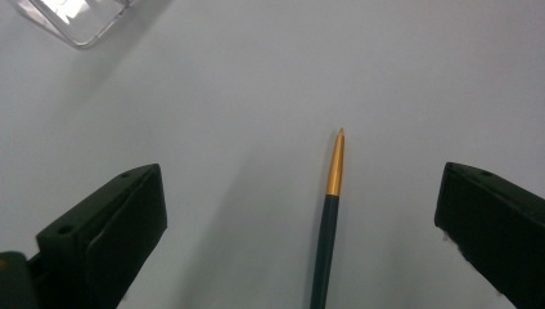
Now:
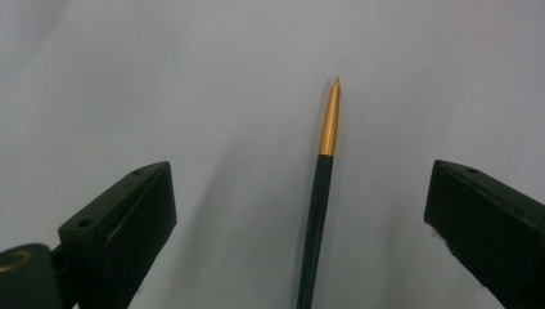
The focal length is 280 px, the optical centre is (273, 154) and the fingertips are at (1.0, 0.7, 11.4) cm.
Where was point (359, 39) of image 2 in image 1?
[360, 96]
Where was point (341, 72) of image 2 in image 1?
[345, 123]
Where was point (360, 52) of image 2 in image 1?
[361, 107]
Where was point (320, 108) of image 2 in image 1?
[327, 152]
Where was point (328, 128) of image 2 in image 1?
[334, 171]
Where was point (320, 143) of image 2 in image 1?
[327, 184]
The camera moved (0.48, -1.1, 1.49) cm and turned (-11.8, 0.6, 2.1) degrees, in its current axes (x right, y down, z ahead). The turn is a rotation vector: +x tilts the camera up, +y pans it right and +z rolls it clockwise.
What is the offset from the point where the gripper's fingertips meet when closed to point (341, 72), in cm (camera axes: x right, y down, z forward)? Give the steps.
In image 1: (345, 123)
Lens distortion: small
Corrected for the turn = (345, 123) rotated by (11.8, -0.6, -2.1) degrees = (343, 60)
Parallax in y = 60 - 72 = -12 px
Pixels from centre = 60 - 154 = -94 px
Depth = (focal length * move down - pixels from centre * move ahead) / parallax = (280 * (-1.1) - (-94) * 1.49) / (-12) = (-308 - (-140.06)) / (-12) = -167.94 / (-12) = 14.0 cm
Right of the camera = (x - centre x) * depth / focal length = (341 - 273) * 14.0 / 280 = 3.4 cm
Down from the camera = (y - centre y) * depth / focal length = (72 - 154) * 14.0 / 280 = -4.1 cm
From the fingertips = (right, down, depth) - fingertips = (3.4, -4.1, 14.0) - (1.0, 0.7, 11.4) = (2.4, -4.8, 2.6) cm
Between the fingers? no
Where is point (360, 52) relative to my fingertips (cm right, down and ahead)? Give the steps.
In image 1: (361, 107)
Lens distortion: small
Corrected for the turn = (361, 107) rotated by (11.8, -0.6, -2.1) degrees = (360, 42)
Parallax in y = 42 - 52 = -10 px
Pixels from centre = 42 - 154 = -112 px
Depth = (focal length * move down - pixels from centre * move ahead) / parallax = (280 * (-1.1) - (-112) * 1.49) / (-10) = (-308 - (-166.88)) / (-10) = -141.12 / (-10) = 14.1 cm
Right of the camera = (x - centre x) * depth / focal length = (360 - 273) * 14.1 / 280 = 4.4 cm
Down from the camera = (y - centre y) * depth / focal length = (52 - 154) * 14.1 / 280 = -5.1 cm
From the fingertips = (right, down, depth) - fingertips = (4.4, -5.1, 14.1) - (1.0, 0.7, 11.4) = (3.4, -5.8, 2.7) cm
Between the fingers? no
